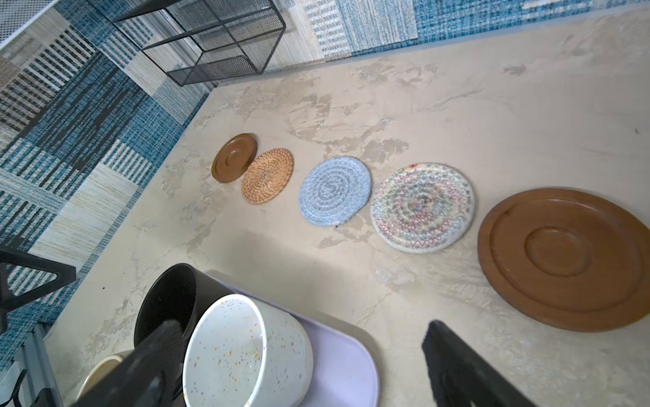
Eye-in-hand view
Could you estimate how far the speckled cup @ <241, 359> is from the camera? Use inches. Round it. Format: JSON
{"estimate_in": 11}

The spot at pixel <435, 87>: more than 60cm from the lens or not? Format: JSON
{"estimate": false}

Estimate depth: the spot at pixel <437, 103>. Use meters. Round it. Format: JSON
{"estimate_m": 0.37}

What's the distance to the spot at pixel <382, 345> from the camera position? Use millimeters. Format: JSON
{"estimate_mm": 263}

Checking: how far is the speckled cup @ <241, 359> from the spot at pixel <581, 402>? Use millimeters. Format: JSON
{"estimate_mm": 278}

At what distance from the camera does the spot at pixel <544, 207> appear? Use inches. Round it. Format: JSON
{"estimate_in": 10}

